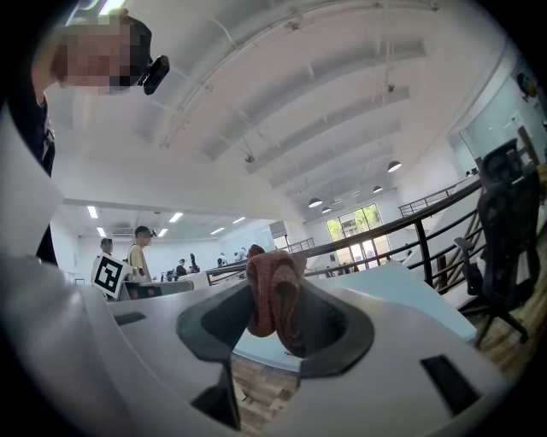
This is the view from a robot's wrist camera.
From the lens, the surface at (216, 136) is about 254 cm away.
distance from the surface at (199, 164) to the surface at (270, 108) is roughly 209 cm
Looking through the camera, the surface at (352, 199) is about 641 cm away.
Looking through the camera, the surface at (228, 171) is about 358 cm away.
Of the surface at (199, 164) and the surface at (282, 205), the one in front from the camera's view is the surface at (199, 164).
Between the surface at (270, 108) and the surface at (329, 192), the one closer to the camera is the surface at (270, 108).
